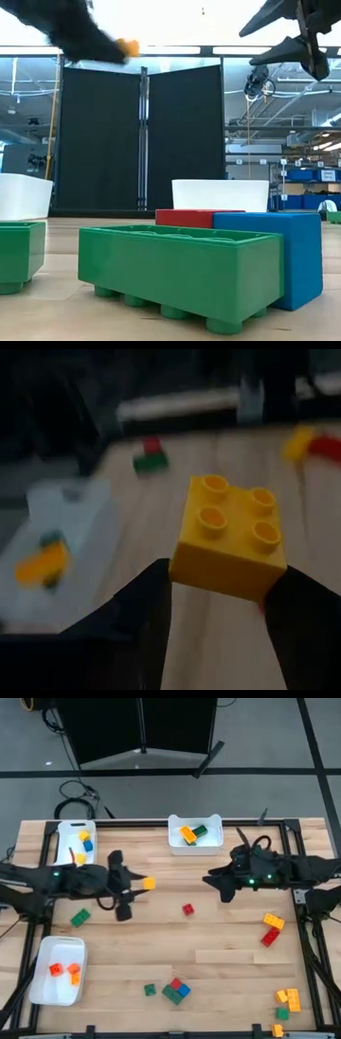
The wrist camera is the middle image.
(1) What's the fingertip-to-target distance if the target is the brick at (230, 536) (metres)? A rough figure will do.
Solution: I estimate 0.03 m.
